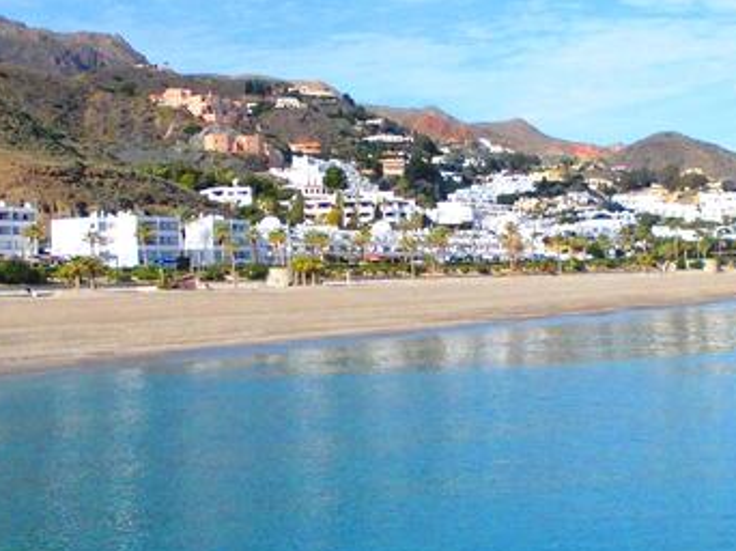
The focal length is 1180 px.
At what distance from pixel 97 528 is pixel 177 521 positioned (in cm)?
97

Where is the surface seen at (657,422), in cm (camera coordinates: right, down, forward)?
(553, 283, 2248)

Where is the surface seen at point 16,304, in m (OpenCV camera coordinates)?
(-17.65, 1.49, 58.76)

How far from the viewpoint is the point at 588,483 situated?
16.7 meters

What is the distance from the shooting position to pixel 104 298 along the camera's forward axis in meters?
66.3

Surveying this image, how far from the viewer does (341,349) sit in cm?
4260

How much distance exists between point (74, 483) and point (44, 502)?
1333 millimetres

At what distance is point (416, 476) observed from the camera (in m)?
17.5

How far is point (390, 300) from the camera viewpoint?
2830 inches

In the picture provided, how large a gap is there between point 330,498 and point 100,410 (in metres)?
11.1

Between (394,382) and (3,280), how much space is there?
54096 mm

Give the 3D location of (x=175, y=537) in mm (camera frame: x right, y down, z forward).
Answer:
(-2275, 3093, 13794)

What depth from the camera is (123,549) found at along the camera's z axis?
43.5 ft

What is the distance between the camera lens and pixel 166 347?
42099mm

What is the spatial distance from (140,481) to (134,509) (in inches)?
75.5

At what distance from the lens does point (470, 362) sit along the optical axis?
36711 mm

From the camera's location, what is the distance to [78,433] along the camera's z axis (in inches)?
875
